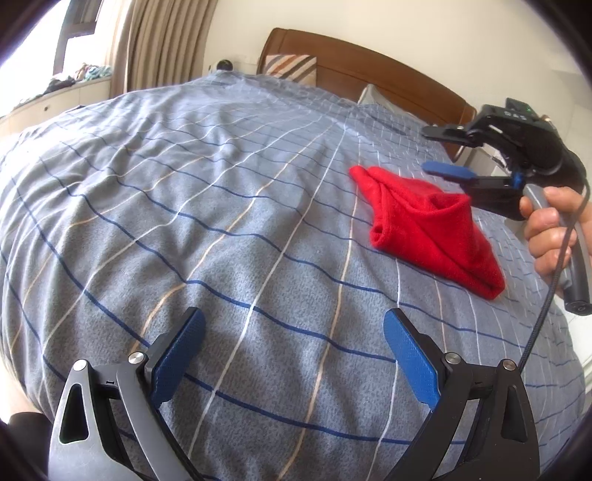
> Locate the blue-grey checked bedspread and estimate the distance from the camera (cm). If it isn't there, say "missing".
[222, 207], 18 cm
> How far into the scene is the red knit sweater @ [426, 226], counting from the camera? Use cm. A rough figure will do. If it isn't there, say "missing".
20 cm.
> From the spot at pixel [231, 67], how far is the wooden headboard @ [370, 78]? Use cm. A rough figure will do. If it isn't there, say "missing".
116 cm.
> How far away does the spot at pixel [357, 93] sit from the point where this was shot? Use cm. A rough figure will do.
137 cm.
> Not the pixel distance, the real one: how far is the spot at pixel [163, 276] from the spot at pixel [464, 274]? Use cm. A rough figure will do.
27 cm.
